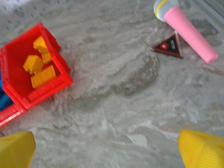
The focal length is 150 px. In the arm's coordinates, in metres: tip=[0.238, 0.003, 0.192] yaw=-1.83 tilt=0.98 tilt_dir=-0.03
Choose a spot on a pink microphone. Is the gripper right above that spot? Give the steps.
Pink microphone: at (186, 26)
Going straight down, the gripper lands at: (140, 151)
Offset right in the picture ≈ 0.122 m
Offset up in the picture ≈ 0.218 m
Picture right, in the arm's axes = (cos(yaw), sin(yaw)) = (cos(-1.83), sin(-1.83)) = (-0.256, -0.967)
Picture up, in the arm's axes = (-sin(yaw), cos(yaw)) = (0.967, -0.256)
Move = offset right * picture right + offset up * picture up = 0.122 * (-0.256, -0.967) + 0.218 * (0.967, -0.256) = (0.180, -0.174) m
Goal = tip + move = (0.238, 0.003) + (0.180, -0.174) = (0.418, -0.171) m
Length of the move = sqrt(0.180^2 + (-0.174)^2) = 0.250 m
Lined up (within 0.02 m)? 0.250 >= 0.02, so no
